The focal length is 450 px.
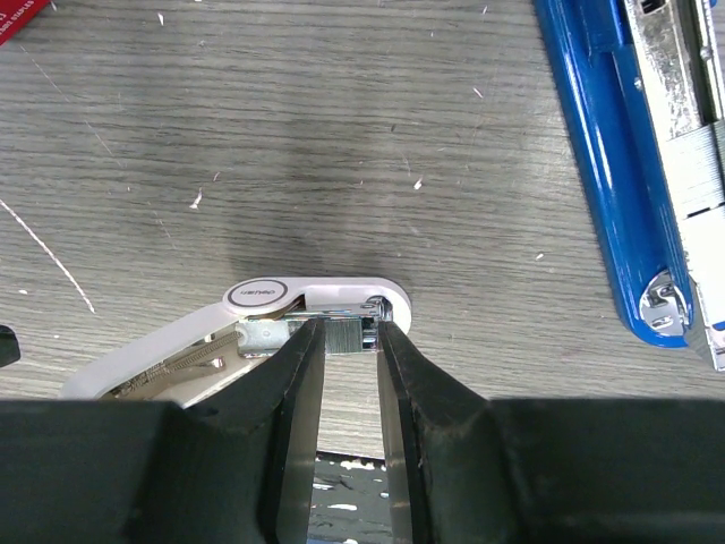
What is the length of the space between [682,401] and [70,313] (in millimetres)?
213

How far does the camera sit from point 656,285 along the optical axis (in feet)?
0.47

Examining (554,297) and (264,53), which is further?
(554,297)

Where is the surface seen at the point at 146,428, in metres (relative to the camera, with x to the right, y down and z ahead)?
(-0.016, 0.011, 0.033)

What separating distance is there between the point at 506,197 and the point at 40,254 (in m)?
0.18

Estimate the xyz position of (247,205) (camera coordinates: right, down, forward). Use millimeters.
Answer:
(-39, -25, 159)

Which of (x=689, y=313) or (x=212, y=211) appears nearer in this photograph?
(x=689, y=313)

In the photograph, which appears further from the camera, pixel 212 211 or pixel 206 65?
pixel 212 211

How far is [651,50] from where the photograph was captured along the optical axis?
0.10 meters

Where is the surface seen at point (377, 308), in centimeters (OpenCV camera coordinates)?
(0.8, 1.1, 15.9)

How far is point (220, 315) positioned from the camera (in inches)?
5.82

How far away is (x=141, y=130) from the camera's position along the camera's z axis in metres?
0.15

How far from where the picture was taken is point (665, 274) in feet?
0.47

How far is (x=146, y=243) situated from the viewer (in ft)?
0.56

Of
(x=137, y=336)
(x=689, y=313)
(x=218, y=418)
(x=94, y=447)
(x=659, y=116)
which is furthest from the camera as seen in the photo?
(x=137, y=336)

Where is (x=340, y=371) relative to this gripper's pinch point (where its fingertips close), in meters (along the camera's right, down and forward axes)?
(-0.005, 0.021, 0.036)

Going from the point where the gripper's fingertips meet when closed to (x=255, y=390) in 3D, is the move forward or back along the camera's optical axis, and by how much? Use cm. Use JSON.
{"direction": "back", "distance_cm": 6.3}

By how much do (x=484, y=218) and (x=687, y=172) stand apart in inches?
2.24

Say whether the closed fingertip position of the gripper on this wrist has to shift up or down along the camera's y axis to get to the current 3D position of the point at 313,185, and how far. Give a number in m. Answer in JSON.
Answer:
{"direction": "up", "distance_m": 0.049}

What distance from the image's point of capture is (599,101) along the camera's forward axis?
0.405ft

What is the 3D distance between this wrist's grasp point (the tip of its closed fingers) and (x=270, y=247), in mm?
44

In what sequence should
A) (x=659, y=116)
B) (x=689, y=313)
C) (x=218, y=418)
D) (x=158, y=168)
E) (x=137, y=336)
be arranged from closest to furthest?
(x=218, y=418), (x=659, y=116), (x=689, y=313), (x=158, y=168), (x=137, y=336)

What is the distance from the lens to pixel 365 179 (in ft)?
0.49

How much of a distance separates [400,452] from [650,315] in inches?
4.65

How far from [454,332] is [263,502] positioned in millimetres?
121

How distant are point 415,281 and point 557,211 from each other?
0.05m

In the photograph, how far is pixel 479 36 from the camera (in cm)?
12.8
